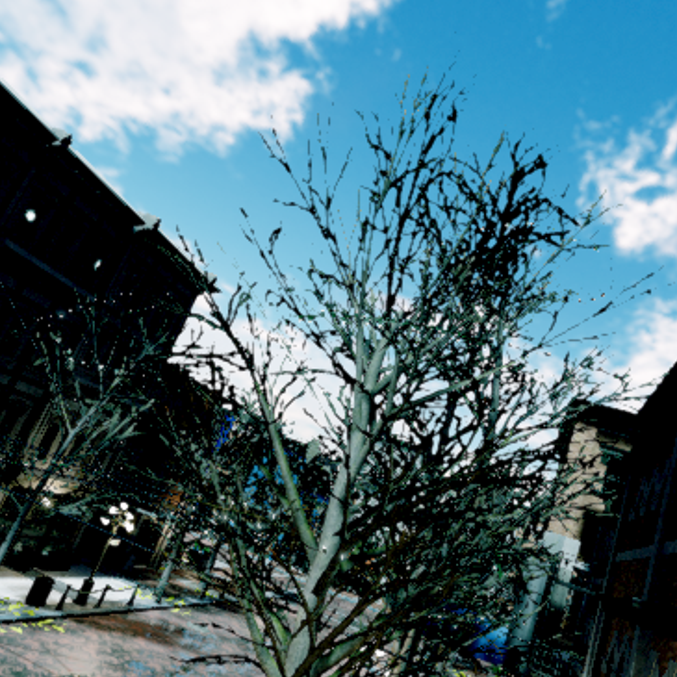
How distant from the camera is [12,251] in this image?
20.6 metres

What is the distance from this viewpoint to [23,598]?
67.0ft

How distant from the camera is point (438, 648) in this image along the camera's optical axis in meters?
23.2

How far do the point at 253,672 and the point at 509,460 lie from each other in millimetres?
19951

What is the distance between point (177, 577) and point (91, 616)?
11415mm

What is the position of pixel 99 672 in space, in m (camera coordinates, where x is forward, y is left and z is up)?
(16.67, 6.43, -9.20)

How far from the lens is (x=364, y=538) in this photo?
4.97 meters

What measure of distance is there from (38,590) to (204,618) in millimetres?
8627

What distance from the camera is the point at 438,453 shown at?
54.6 feet

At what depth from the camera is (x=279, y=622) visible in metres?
5.64

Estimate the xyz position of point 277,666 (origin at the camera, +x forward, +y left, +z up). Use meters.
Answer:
(5.10, 0.50, -2.85)

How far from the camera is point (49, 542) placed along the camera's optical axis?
25.3 metres

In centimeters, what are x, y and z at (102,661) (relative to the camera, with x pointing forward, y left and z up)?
(1756, 667, -938)

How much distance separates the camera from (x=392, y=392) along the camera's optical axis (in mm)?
5433

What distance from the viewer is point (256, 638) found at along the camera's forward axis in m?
4.97

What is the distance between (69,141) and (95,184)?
2.00 metres
